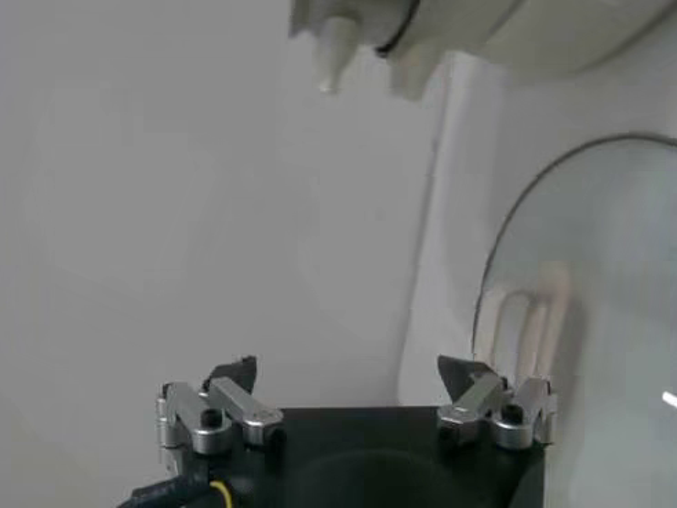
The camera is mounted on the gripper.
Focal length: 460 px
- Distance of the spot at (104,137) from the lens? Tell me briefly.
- Somewhere near 58.6 cm.
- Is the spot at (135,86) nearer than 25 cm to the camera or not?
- No.
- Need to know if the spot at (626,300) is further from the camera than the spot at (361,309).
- No.
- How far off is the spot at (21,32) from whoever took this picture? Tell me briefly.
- Looks like 55.1 cm.
